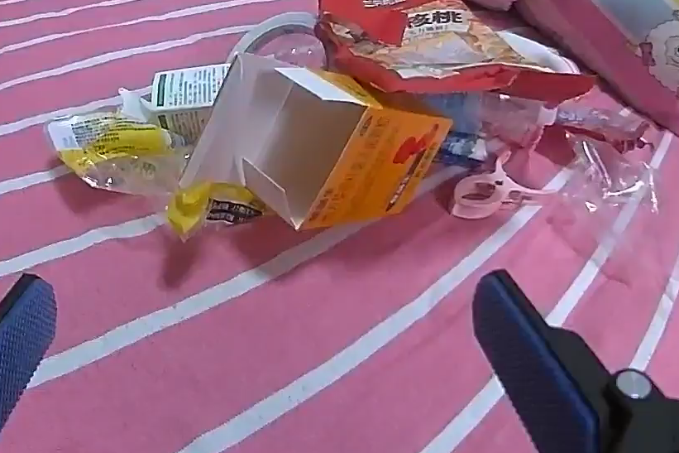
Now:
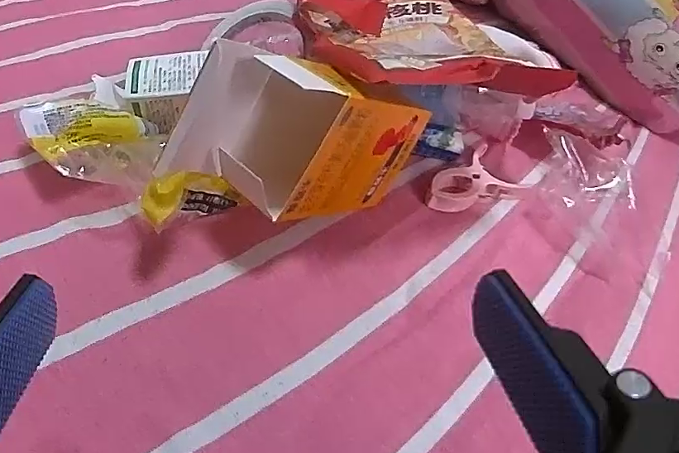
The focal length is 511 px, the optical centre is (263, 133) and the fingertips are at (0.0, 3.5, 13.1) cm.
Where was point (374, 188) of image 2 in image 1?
[397, 196]
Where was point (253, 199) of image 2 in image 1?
[276, 209]
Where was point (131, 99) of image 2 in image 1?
[157, 112]
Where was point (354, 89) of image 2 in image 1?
[374, 98]
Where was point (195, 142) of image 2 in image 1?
[219, 153]
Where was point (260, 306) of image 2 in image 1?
[286, 312]
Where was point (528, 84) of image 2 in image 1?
[546, 89]
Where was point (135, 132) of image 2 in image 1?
[161, 144]
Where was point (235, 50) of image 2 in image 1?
[256, 63]
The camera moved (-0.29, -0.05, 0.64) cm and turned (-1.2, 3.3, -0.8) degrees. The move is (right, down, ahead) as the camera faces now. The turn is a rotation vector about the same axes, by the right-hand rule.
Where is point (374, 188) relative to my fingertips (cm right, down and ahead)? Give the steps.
Match in image 1: (397, 196)
Lens distortion: small
Corrected for the turn = (397, 196) rotated by (1.2, -3.3, 0.8) degrees = (365, 186)
Shift in x = 365 - 374 = -9 px, too small to triangulate
Depth ≈ 30.0 cm
Right of the camera ≈ 6.7 cm
Down from the camera ≈ 3.3 cm
Offset = (right, down, depth) - fingertips = (6.7, 3.3, 30.0) - (0.0, 3.5, 13.1) = (6.7, -0.2, 16.9) cm
Between the fingers? no
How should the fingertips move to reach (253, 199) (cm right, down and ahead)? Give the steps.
Match in image 1: (276, 209)
Lens distortion: small
Corrected for the turn = (276, 209) rotated by (1.2, -3.3, 0.8) degrees = (246, 198)
Shift in x = 246 - 253 = -7 px, too small to triangulate
Depth ≈ 23.9 cm
Right of the camera = (x - centre x) × depth / focal length = (253 - 263) × 23.9 / 511 = -0.5 cm
Down from the camera = (y - centre y) × depth / focal length = (199 - 133) × 23.9 / 511 = 3.1 cm
Offset = (right, down, depth) - fingertips = (-0.5, 3.1, 23.9) - (0.0, 3.5, 13.1) = (-0.5, -0.4, 10.8) cm
Between the fingers? no
